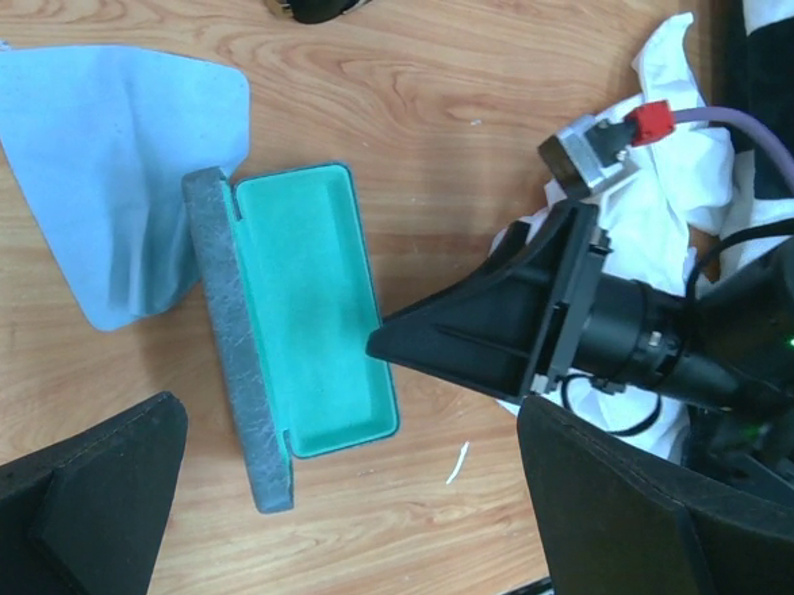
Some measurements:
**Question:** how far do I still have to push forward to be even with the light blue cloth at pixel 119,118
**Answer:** about 18.7 centimetres

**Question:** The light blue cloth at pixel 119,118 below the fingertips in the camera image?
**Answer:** no

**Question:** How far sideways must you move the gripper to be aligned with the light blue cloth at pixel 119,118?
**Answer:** 12.0 centimetres left

